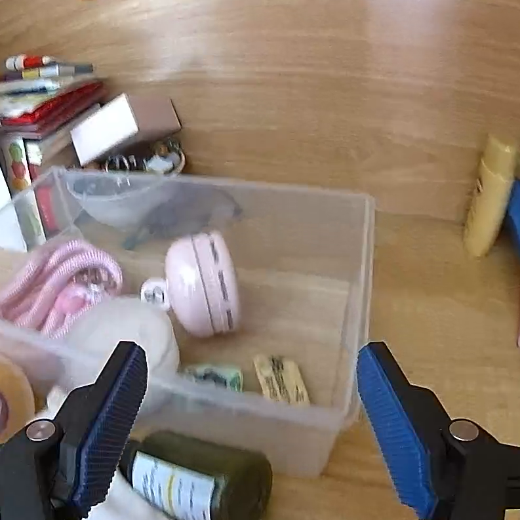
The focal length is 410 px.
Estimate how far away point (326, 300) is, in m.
0.28
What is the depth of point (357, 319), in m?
0.17
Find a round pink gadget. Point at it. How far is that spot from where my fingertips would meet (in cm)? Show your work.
Where the fingertips would meet: at (252, 361), depth ≈ 12.9 cm
Round pink gadget: at (199, 285), depth ≈ 21.3 cm
Ahead = object depth − fingertip depth = 21.3 − 12.9 = 8.4 cm
Right of the fingertips ≈ -2.8 cm
Down from the fingertips ≈ -1.8 cm
Total distance = √(ahead² + right² + down²) = √(8.4² + (-2.8)² + (-1.8)²) = 9.0 cm
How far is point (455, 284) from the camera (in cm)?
28.4
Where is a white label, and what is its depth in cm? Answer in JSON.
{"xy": [177, 490], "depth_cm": 13.7}
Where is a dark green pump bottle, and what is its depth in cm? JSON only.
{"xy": [210, 486], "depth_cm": 13.3}
